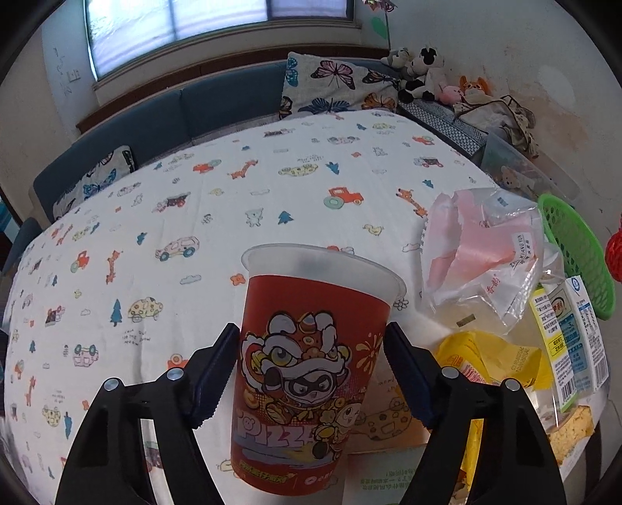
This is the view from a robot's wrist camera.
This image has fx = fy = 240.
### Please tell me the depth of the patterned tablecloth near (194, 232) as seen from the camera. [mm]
235

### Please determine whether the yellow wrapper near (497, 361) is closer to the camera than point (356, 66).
Yes

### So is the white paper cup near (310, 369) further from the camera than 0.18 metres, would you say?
No

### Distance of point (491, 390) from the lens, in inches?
2.4

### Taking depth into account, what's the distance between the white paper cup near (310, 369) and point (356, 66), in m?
1.275

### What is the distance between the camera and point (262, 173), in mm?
293

